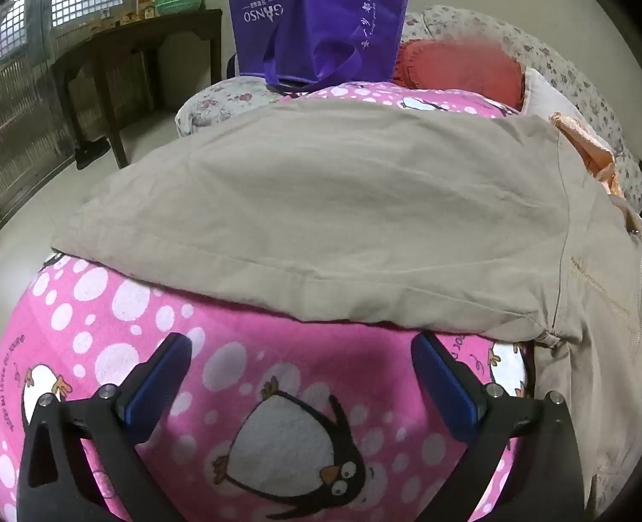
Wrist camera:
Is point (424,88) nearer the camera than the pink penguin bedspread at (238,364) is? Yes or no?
No.

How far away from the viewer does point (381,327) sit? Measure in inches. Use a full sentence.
Point (381,327) is at a depth of 4.1 inches.

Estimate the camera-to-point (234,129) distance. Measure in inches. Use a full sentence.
In this image, the depth of point (234,129) is roughly 5.3 inches.

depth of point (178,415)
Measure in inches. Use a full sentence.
The camera sees point (178,415) at a depth of 2.8 inches.

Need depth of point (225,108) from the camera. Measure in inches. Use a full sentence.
Along the camera's viewing axis, point (225,108) is 14.1 inches out.

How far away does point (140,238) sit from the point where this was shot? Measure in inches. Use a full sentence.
The camera sees point (140,238) at a depth of 3.8 inches.

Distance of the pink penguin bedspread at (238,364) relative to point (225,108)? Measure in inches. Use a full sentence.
The actual distance between point (225,108) and the pink penguin bedspread at (238,364) is close to 16.3 inches.

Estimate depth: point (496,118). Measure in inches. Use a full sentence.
Along the camera's viewing axis, point (496,118) is 6.1 inches out.

